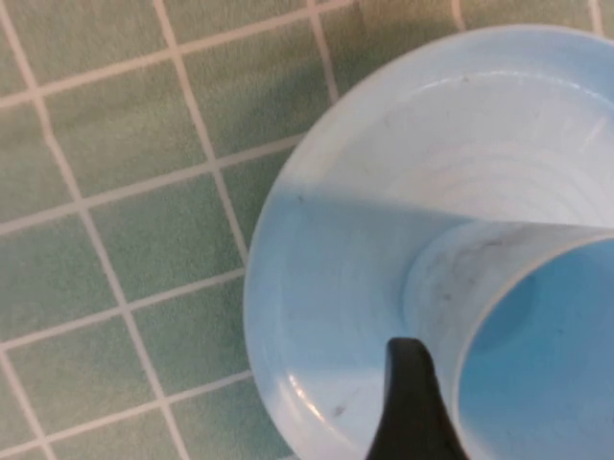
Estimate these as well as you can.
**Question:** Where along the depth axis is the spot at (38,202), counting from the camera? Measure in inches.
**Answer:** About 8.8 in

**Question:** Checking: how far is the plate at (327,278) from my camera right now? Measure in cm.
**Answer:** About 23.0 cm

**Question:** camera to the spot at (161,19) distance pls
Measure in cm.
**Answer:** About 21.7 cm

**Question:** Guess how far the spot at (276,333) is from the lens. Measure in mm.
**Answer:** About 229 mm

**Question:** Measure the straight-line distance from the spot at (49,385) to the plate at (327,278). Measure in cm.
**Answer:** About 12.0 cm

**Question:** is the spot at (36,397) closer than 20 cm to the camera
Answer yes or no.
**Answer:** No

